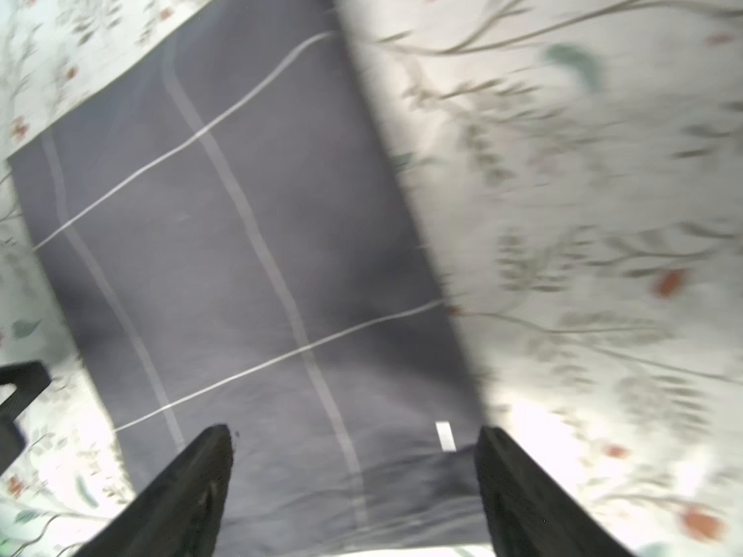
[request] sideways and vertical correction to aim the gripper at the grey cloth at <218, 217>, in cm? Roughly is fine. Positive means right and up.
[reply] -6, 4
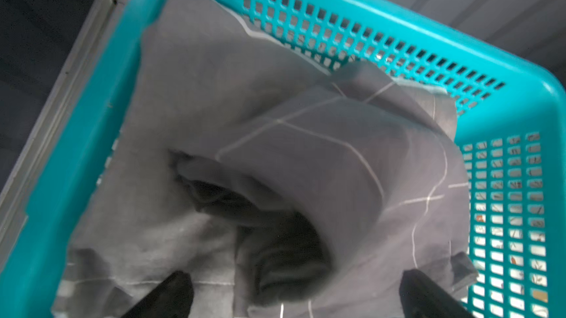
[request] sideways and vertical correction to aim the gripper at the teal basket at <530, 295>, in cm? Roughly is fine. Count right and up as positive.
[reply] 19, -9
